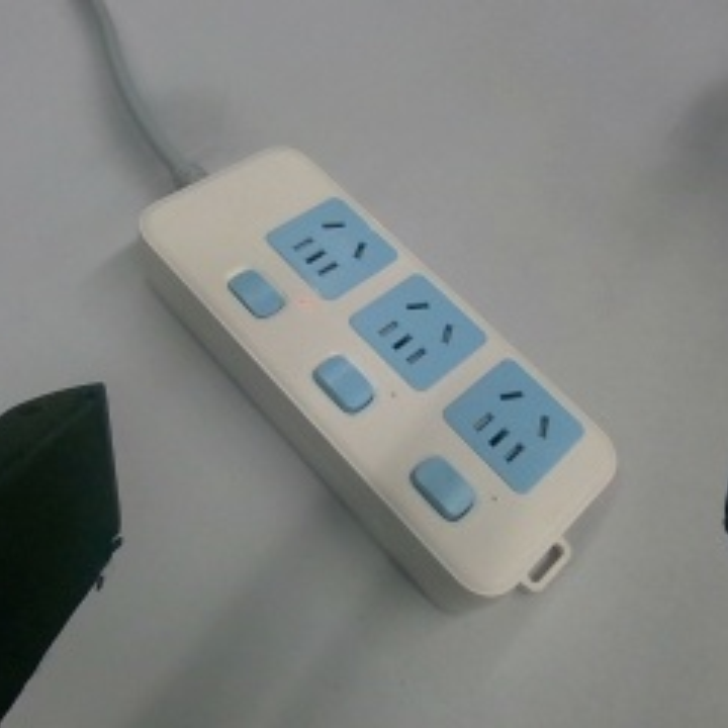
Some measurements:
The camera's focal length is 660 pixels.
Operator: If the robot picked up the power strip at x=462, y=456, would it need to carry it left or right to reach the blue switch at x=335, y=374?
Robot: Left
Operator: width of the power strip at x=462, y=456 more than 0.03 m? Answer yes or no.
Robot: Yes
